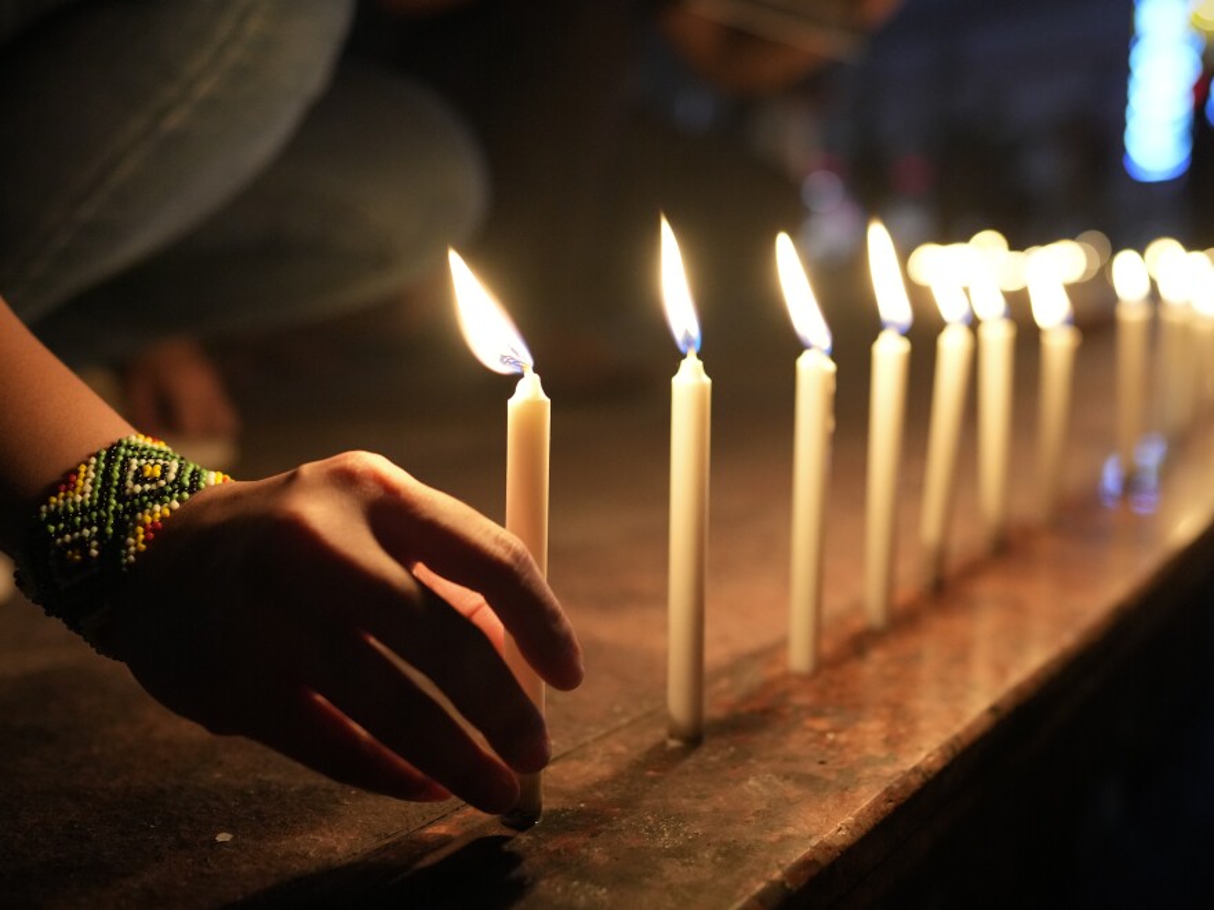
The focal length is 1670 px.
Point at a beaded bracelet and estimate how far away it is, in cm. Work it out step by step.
Location: (102, 528)
Endpoints: (42, 605), (166, 446)
Apparent span = sqrt((166 - 42)^2 + (605 - 446)^2) = 202 px
True span: about 6.3 cm
Depth = focal length * true span / apparent span = 1670 * 6.3 / 202 = 52.1 cm
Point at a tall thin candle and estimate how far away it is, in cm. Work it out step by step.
Location: (519, 465)
Endpoints: (453, 250), (540, 812)
Apparent span = sqrt((540 - 453)^2 + (812 - 250)^2) = 569 px
True span: about 18.4 cm
Depth = focal length * true span / apparent span = 1670 * 18.4 / 569 = 54.0 cm
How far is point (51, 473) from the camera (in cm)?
54.0
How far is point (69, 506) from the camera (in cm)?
52.7
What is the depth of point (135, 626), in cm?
50.2
